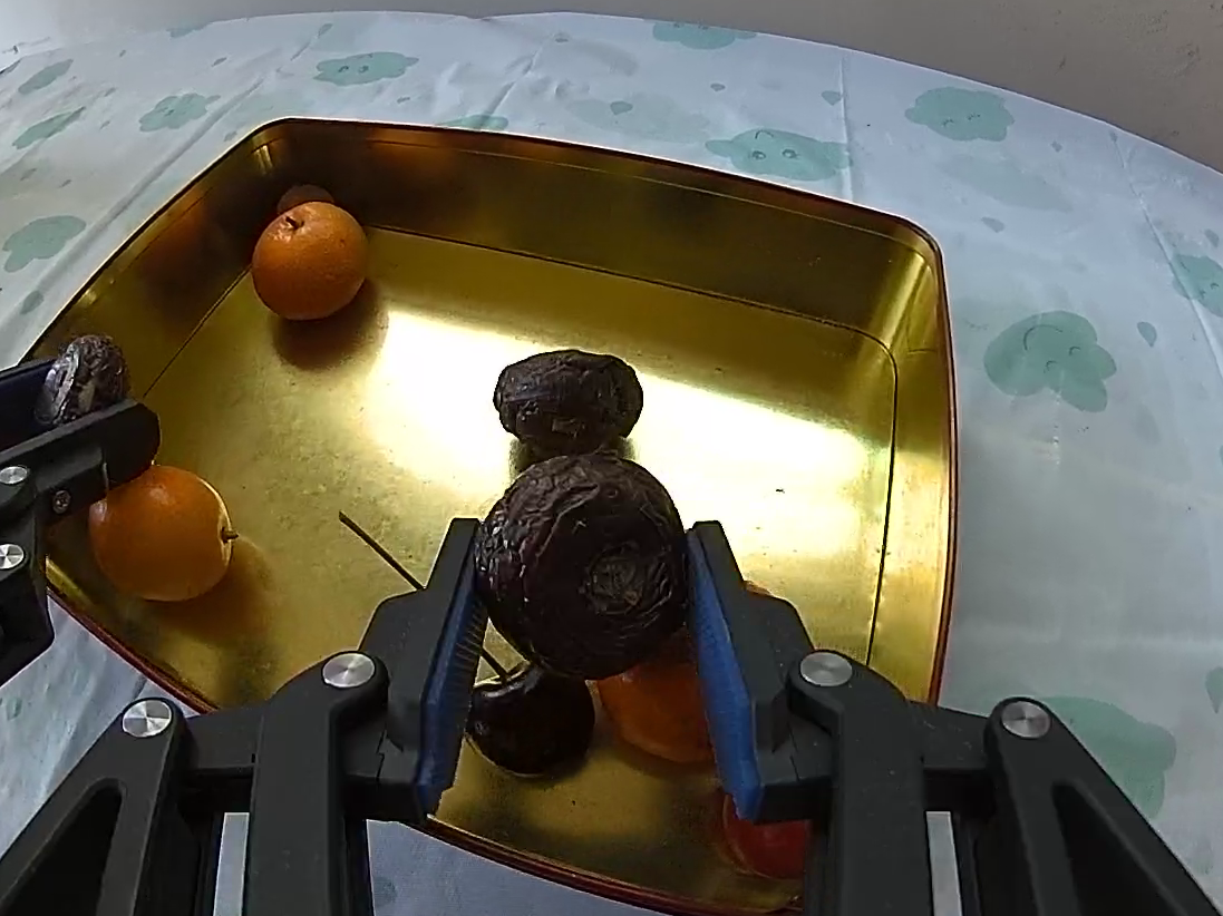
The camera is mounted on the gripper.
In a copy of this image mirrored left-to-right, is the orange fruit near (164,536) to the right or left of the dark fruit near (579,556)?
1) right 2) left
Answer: 1) right
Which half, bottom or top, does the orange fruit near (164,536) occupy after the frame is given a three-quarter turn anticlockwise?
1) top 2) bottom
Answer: 1) top
